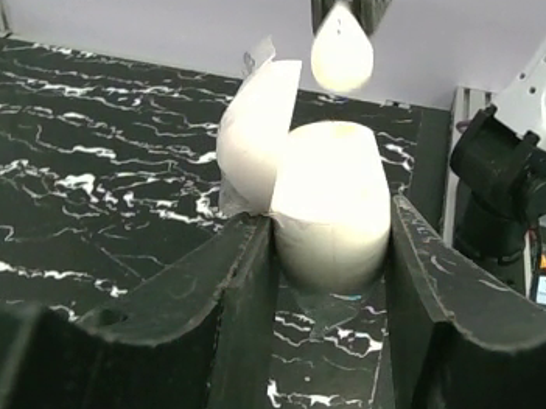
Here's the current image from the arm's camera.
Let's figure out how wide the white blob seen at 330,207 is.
~23 mm
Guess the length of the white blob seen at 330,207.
~36 mm
